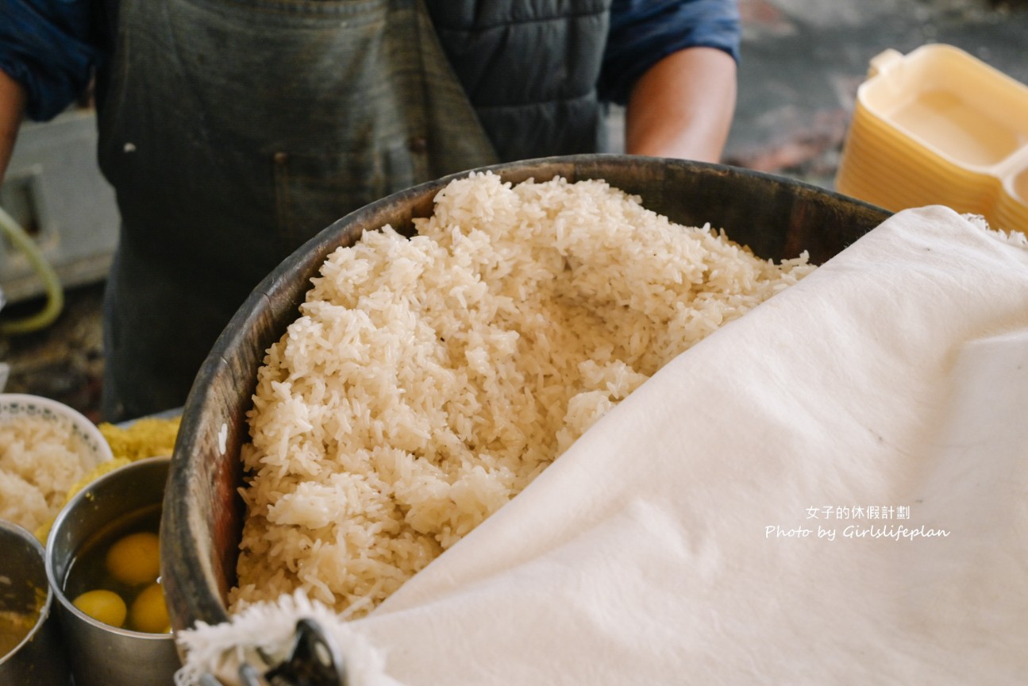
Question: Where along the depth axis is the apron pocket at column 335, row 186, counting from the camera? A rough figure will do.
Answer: 46 inches.

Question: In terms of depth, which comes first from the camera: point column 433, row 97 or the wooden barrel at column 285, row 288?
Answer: The wooden barrel at column 285, row 288.

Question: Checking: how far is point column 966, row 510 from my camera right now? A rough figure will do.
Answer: 27 inches.

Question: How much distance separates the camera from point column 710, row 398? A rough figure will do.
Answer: 29 inches.

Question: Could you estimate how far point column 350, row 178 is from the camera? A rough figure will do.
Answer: 46 inches.

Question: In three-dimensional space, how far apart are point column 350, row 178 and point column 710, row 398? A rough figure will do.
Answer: 22 inches.

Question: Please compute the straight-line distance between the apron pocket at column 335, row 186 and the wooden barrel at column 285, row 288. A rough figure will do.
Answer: 16 inches.

